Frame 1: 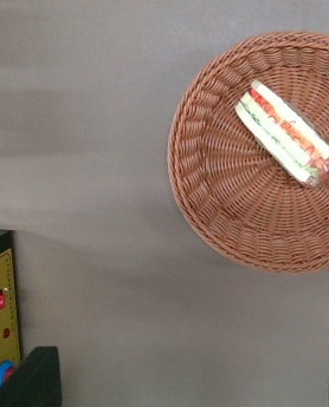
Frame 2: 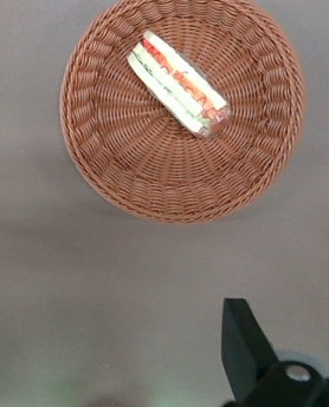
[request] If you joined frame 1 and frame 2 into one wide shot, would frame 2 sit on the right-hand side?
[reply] yes
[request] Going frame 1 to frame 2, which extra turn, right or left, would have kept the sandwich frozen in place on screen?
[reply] left
